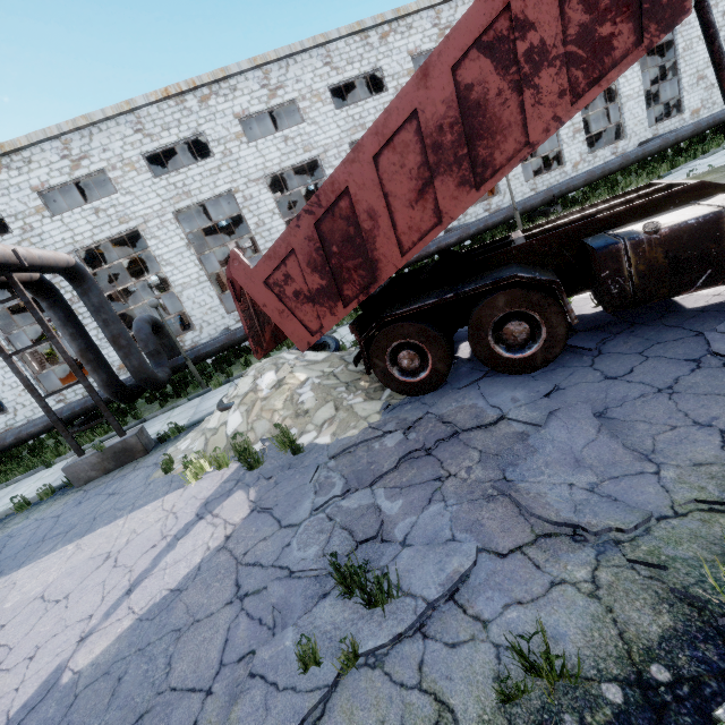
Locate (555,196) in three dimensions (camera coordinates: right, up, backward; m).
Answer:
(8.68, 7.46, -16.30)

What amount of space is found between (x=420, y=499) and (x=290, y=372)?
4246 millimetres

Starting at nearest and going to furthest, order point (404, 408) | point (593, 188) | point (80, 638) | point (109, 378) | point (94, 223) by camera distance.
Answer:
point (80, 638)
point (404, 408)
point (109, 378)
point (94, 223)
point (593, 188)

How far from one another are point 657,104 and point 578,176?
1167 cm

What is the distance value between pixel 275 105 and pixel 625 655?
2075 centimetres

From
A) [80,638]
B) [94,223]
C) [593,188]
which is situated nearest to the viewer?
[80,638]

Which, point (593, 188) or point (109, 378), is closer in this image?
point (109, 378)

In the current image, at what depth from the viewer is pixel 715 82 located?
22375mm

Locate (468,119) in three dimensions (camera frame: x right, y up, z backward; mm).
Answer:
(1152, 2642, -3941)

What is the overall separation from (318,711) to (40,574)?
5.63 m

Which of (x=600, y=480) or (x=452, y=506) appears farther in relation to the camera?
(x=452, y=506)

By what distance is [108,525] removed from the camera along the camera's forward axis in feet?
20.1

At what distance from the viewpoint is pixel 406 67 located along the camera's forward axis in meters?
17.8

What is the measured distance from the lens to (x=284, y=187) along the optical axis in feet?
112

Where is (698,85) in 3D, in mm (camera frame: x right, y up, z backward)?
(20500, 16905, -22125)

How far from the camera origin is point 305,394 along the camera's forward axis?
6.74 m

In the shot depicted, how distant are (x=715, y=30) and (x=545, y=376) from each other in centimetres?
429

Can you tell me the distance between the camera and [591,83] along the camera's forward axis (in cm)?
352

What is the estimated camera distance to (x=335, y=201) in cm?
474

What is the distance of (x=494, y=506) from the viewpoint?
331cm

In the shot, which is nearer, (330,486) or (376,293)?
(330,486)

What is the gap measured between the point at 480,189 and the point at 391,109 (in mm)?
1353

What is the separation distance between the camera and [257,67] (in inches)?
636
